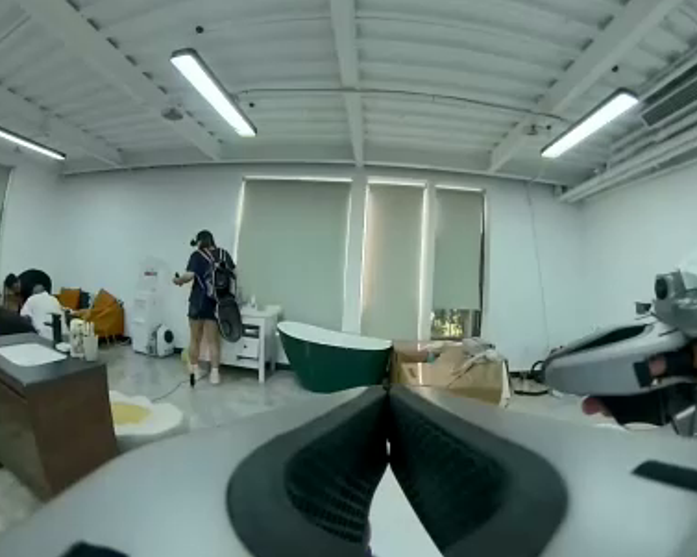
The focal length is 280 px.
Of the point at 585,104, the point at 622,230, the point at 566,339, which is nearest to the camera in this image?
the point at 585,104

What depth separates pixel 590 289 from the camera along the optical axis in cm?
307.4

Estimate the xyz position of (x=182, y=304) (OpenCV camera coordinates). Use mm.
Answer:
(-2368, 383, 3765)

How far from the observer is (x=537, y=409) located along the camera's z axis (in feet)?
7.631

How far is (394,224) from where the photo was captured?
145.55 inches

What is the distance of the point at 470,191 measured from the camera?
3.583 meters

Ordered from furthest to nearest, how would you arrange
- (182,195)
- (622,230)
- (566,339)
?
(182,195)
(566,339)
(622,230)

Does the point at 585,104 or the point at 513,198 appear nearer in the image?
the point at 585,104

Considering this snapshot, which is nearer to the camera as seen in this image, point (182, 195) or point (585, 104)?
point (585, 104)

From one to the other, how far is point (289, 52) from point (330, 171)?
1979 millimetres

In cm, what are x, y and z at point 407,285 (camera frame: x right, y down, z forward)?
(79.0, 10.4, 367.8)

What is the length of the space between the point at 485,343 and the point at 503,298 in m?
1.531

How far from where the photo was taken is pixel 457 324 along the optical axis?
3.591 metres

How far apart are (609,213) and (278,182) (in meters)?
4.627

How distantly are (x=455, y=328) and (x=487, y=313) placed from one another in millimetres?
474

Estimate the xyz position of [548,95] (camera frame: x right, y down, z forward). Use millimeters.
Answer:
(1672, -1581, 1727)

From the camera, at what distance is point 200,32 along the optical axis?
4.962 ft

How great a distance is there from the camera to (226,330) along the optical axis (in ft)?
9.740

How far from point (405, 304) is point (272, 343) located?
5.938ft

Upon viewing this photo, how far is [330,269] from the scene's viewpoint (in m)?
3.761

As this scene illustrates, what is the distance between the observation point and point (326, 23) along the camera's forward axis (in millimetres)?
1476

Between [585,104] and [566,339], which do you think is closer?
[585,104]

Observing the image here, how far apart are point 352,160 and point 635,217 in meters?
3.648
